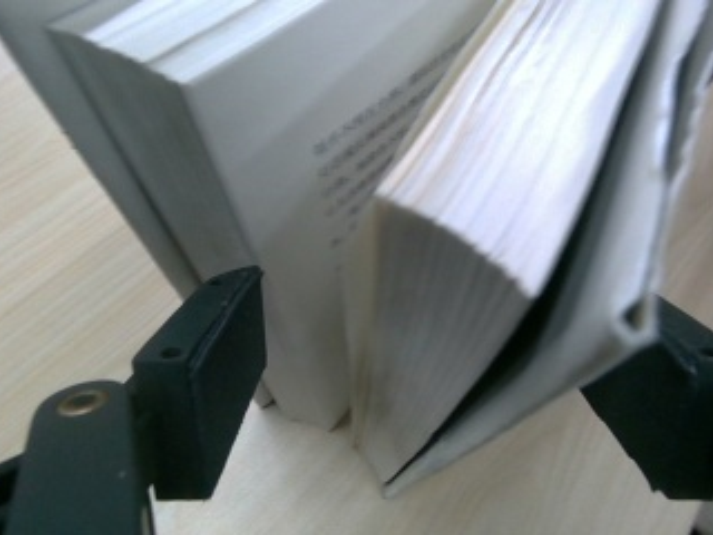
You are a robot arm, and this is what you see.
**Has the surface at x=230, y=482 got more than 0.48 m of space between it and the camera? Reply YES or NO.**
NO.

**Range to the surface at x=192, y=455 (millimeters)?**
The range from the camera to the surface at x=192, y=455 is 70 mm.

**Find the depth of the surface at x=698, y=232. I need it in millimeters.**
Looking through the camera, the surface at x=698, y=232 is about 300 mm away.

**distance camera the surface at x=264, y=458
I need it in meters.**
The z-distance from the camera to the surface at x=264, y=458 is 0.230 m.

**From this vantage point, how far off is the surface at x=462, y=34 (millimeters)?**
The camera is separated from the surface at x=462, y=34 by 136 mm.

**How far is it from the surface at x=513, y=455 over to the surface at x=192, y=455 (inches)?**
distance from the surface at x=513, y=455 to the surface at x=192, y=455 is roughly 7.9 in

